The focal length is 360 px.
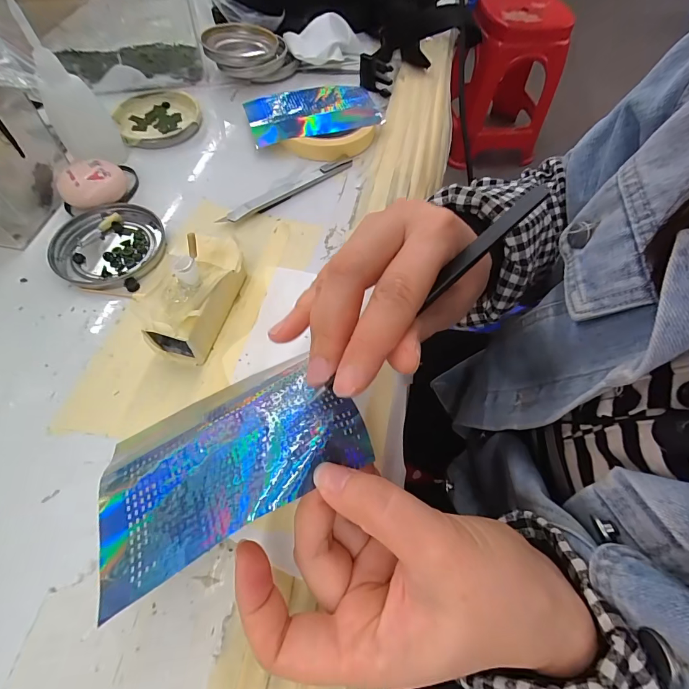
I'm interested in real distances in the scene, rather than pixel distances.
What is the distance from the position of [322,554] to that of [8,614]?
154 mm

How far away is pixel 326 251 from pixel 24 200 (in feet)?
0.769

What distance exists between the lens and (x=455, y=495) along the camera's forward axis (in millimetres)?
372

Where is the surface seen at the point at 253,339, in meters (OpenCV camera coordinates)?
(-0.062, -0.004, 0.246)

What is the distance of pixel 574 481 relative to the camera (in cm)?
21.5

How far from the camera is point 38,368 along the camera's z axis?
0.759ft

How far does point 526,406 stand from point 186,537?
23.1cm

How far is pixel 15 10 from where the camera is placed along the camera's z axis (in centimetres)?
23.9

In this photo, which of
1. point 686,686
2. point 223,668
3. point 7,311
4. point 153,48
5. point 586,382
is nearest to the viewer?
point 686,686

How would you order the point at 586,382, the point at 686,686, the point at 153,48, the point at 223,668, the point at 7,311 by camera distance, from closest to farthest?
1. the point at 686,686
2. the point at 223,668
3. the point at 586,382
4. the point at 7,311
5. the point at 153,48

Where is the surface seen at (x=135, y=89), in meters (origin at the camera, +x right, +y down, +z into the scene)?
(-0.221, -0.270, 0.385)

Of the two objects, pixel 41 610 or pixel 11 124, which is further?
pixel 11 124

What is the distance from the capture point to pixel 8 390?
0.223m

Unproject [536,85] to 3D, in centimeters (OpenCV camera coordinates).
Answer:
(73.9, -99.4, 139.8)

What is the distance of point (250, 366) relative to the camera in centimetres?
23.5

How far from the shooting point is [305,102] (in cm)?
35.5

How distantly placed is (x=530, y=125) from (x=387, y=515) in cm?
177.0

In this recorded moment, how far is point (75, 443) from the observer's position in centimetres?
21.0

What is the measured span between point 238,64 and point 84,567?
1.448 feet

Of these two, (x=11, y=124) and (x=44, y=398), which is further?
(x=11, y=124)

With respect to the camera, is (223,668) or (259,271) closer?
(223,668)

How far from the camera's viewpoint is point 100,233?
28.5 centimetres

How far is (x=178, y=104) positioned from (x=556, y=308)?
40.1cm
